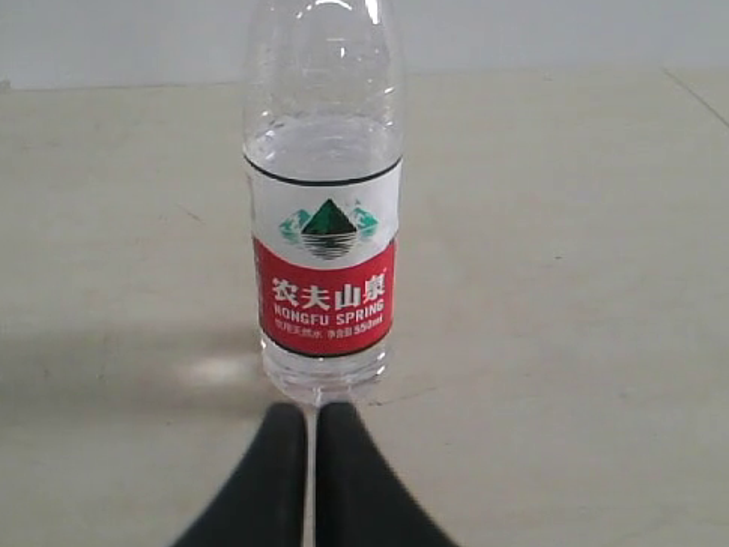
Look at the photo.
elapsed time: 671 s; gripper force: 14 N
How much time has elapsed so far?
671 s

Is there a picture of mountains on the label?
Yes, there is

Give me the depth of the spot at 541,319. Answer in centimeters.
40.6

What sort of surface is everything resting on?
A pale, wood-like flat surface

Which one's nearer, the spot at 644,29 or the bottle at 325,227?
bottle at 325,227

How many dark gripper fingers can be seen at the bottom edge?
Two

